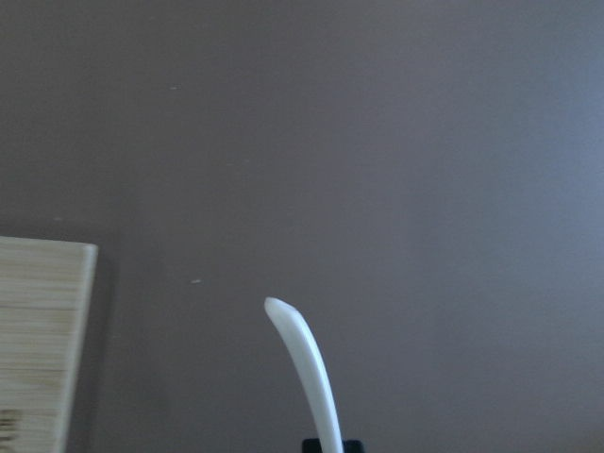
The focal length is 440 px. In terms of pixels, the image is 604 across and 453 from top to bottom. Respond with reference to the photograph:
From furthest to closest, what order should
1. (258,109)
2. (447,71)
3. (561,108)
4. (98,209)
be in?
1. (561,108)
2. (447,71)
3. (258,109)
4. (98,209)

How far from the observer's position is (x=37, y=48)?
23.6cm

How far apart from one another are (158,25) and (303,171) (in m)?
0.12

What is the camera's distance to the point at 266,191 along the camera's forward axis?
265 millimetres

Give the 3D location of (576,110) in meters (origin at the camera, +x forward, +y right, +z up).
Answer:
(0.324, 0.203, 0.088)

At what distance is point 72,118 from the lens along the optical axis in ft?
0.79

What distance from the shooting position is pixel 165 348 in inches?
9.73

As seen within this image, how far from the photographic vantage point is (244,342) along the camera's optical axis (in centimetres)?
25.9

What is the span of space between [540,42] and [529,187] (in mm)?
106

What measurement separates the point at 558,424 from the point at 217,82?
1.078ft

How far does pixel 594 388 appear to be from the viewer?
32.1 centimetres

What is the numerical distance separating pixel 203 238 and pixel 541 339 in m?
0.24

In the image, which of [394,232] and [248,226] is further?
[394,232]

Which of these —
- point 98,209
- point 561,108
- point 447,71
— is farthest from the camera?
point 561,108

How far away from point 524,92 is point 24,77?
31.8 centimetres

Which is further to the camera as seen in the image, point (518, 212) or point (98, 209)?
point (518, 212)

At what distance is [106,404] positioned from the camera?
23.7cm

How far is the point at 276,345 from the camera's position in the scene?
264 millimetres

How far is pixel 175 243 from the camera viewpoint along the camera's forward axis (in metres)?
0.25

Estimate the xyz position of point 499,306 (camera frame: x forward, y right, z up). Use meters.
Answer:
(0.302, 0.136, -0.053)

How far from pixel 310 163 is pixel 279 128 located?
0.093 feet

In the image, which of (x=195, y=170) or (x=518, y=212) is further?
(x=518, y=212)

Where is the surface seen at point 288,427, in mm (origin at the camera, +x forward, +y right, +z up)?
(264, -8, -119)
